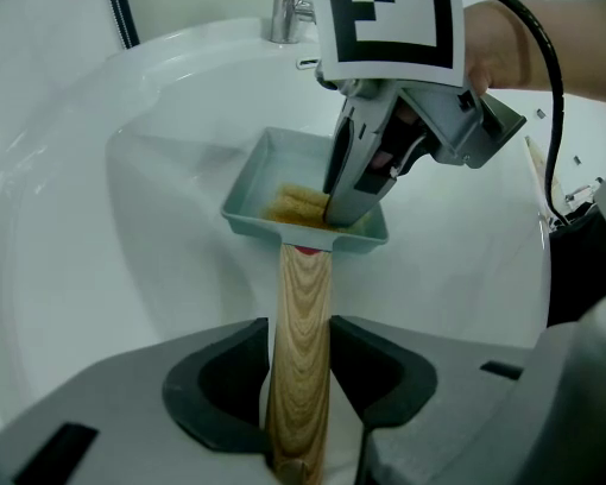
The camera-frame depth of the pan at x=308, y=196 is 163 mm.
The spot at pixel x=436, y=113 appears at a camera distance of 62 mm.
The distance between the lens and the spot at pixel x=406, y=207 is 260 mm.
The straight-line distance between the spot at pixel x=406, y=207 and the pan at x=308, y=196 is 187 mm.
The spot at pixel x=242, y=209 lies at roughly 193 mm from the camera.
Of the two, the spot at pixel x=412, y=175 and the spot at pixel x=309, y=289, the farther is the spot at pixel x=412, y=175.
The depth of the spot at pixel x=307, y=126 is 306 mm.
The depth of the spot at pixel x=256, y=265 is 193 mm.
